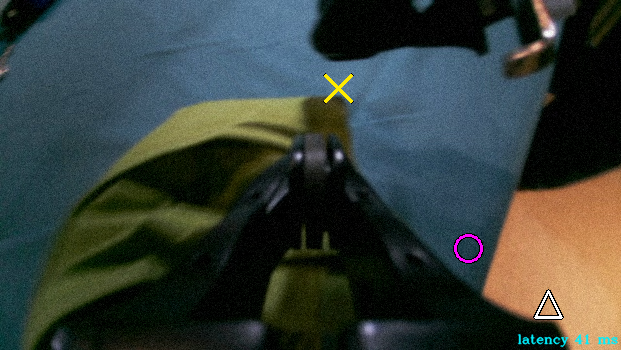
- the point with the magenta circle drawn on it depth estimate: 217 mm
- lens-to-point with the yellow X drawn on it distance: 266 mm
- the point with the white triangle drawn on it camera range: 865 mm
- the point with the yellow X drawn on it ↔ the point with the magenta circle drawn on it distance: 187 mm
